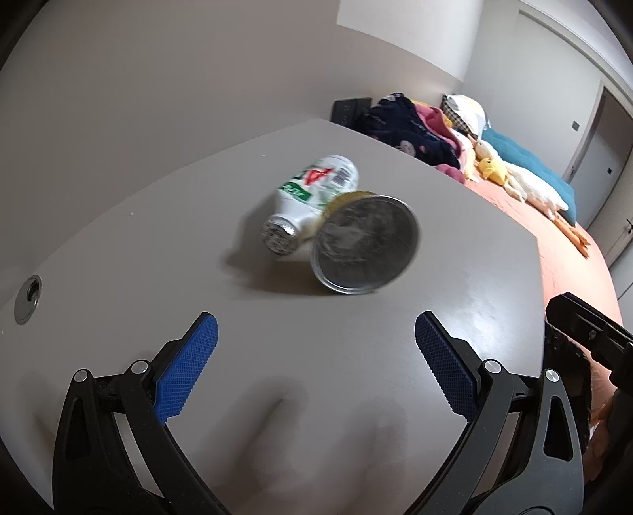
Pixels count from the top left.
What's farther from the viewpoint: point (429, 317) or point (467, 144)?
Point (467, 144)
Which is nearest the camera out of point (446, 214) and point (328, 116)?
Point (446, 214)
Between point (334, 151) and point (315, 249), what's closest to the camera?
Point (315, 249)
